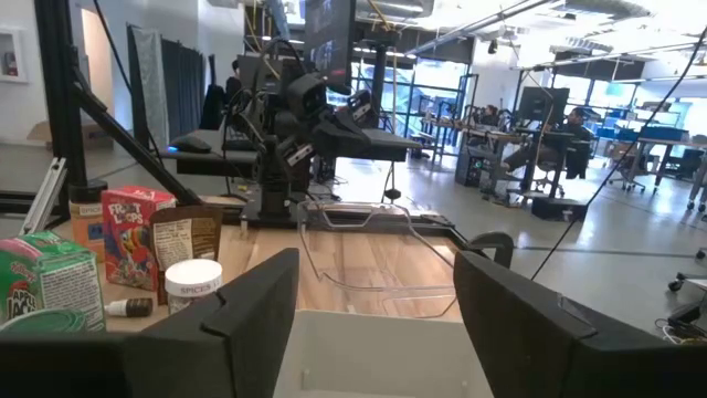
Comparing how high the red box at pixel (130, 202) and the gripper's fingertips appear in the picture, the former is higher.
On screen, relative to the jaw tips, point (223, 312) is lower.
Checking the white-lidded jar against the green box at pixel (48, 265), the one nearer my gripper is the white-lidded jar.
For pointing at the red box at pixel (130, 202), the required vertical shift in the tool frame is down.
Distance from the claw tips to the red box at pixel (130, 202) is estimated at 16.6 inches.
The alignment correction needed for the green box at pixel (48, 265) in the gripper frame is 9.1 inches left and 3.1 inches down.
